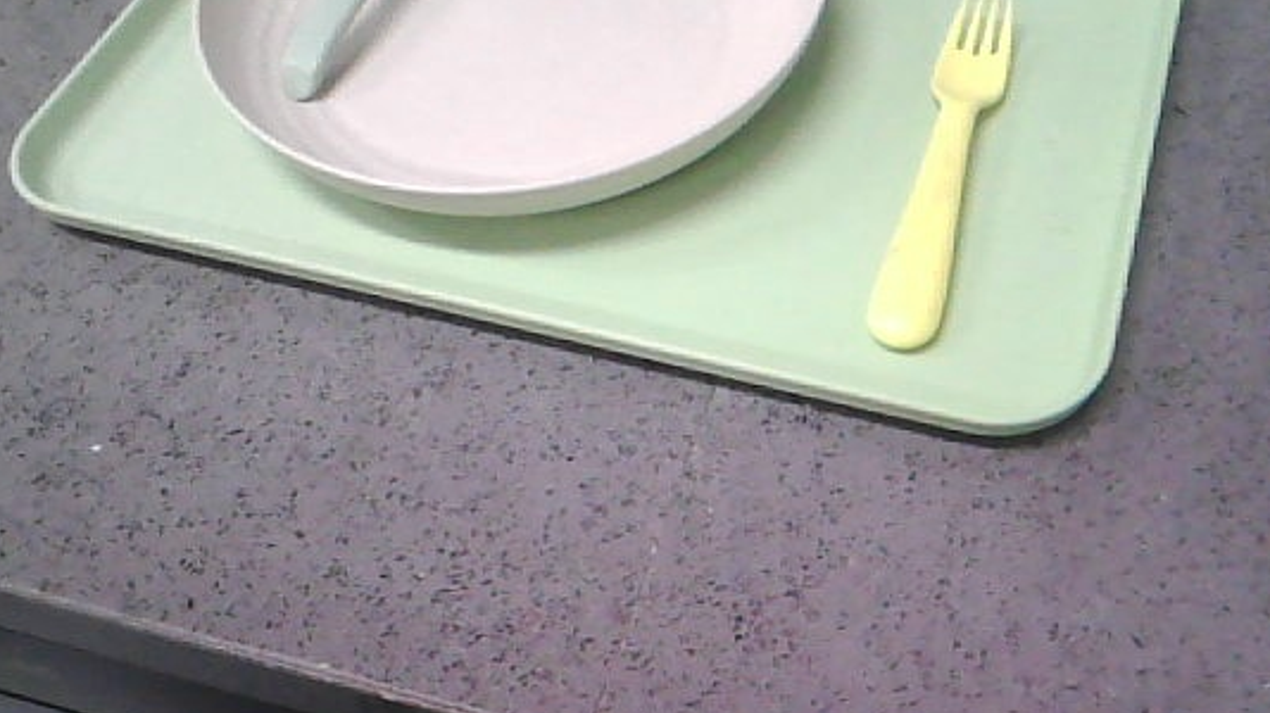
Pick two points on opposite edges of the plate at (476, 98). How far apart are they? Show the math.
Real size ≈ 18.0 cm
Opposite edges: (227, 101), (764, 101)
Apparent size = 764 - 227 = 537 px
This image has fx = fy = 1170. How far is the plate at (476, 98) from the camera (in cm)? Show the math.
Distance = focal length × real size / apparent size = 1170 × 18.0 / 537 = 39.2 cm
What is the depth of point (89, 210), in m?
0.407
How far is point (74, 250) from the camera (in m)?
0.402
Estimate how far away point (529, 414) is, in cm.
35.9
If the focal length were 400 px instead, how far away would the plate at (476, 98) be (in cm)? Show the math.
Distance = focal length × real size / apparent size = 400 × 18.0 / 537 = 13.4 cm
